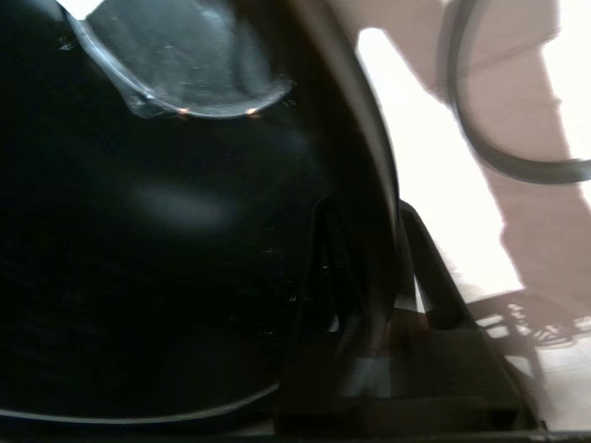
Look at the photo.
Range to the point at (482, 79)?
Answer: 32.9 centimetres
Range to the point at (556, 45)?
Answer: 29.9 centimetres
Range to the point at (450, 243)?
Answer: 47.0 centimetres
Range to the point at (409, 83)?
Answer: 34.6 centimetres
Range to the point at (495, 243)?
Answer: 46.1 centimetres
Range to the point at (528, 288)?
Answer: 50.9 centimetres
